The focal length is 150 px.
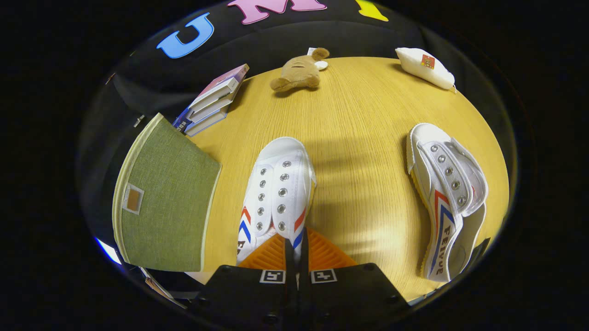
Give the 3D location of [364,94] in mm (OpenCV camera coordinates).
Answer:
(141, -189, 261)

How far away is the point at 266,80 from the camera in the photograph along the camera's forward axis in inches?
17.30

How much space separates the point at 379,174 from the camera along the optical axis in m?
0.181

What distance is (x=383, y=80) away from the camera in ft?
0.878

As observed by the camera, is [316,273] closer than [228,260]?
Yes

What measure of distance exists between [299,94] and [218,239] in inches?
15.70

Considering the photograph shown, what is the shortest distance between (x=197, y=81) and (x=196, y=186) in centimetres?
72.1

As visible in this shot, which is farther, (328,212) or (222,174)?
(222,174)

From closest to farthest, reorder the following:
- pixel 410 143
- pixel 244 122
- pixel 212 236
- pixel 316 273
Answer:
pixel 316 273
pixel 410 143
pixel 212 236
pixel 244 122

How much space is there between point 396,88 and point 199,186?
0.471 meters

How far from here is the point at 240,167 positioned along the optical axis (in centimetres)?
26.9

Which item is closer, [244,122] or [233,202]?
[233,202]

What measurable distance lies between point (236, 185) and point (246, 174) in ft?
0.097

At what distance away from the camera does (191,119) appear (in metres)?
0.351

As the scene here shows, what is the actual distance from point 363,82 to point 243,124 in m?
0.324

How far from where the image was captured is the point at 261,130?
300 millimetres

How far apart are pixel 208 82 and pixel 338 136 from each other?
759 mm

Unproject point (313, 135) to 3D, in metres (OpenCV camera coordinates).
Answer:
(0.025, -0.070, 0.249)

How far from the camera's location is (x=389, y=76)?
27.1 centimetres

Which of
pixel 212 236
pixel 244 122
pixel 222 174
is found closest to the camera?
pixel 212 236

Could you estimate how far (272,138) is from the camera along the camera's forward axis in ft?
0.910

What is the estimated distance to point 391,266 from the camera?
118 millimetres

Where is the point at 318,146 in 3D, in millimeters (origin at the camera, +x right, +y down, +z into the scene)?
(32, -46, 235)
